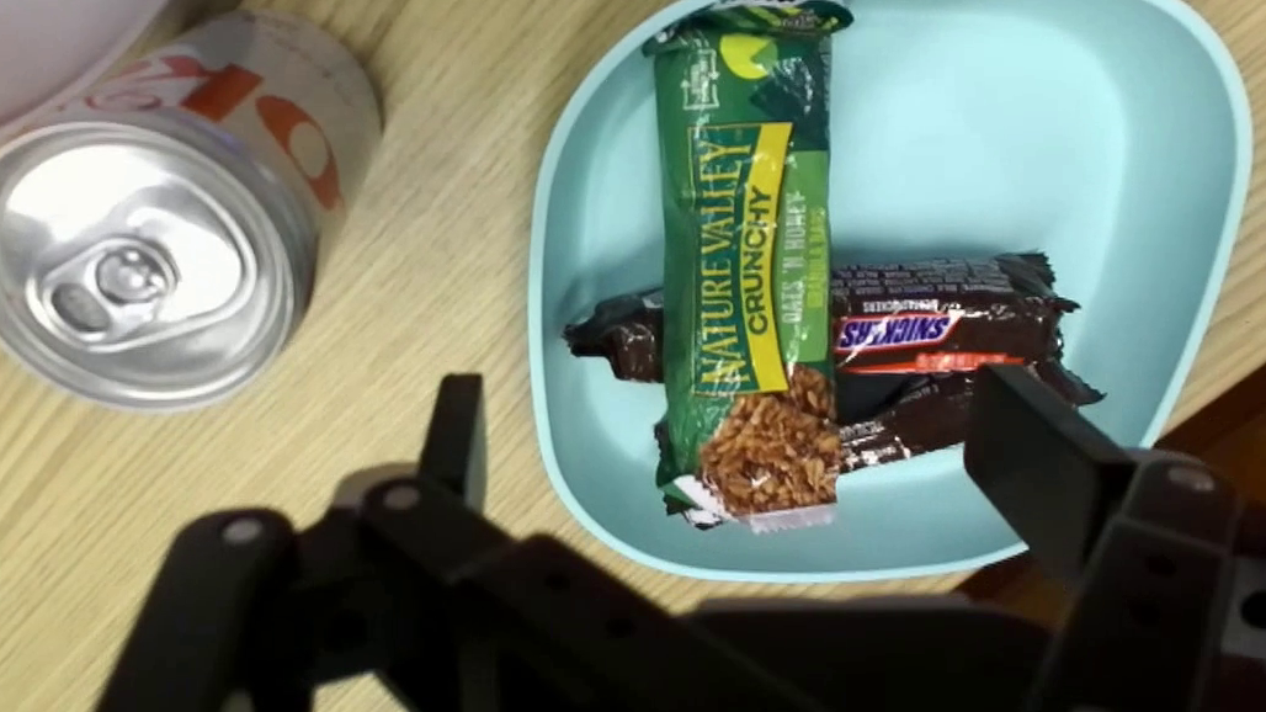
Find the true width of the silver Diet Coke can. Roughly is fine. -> 5 centimeters
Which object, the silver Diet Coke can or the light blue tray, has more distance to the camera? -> The light blue tray
